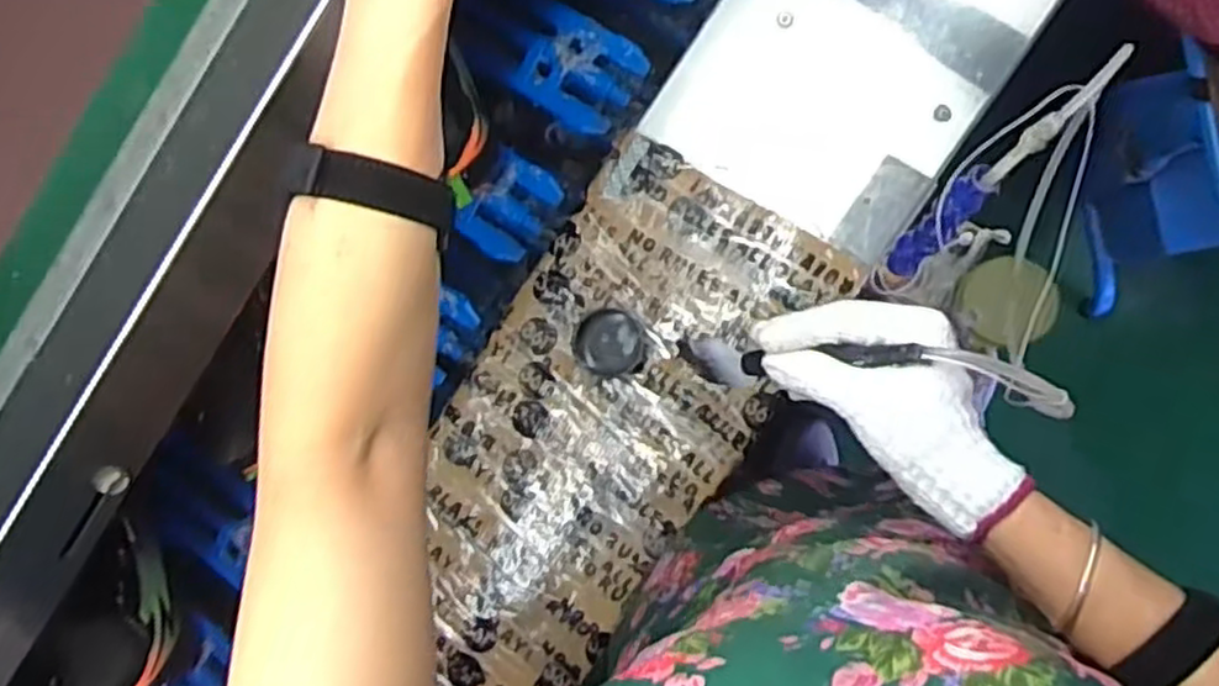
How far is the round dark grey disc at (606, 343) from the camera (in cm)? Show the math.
Endpoints: (571, 343), (649, 343)
Physical span ≈ 6.6 cm
Span in the image = 649 - 571 = 78 px
Focal length ≈ 880 px
Depth = focal length * physical span / span in the image = 880 * 6.6 / 78 = 74.5 cm
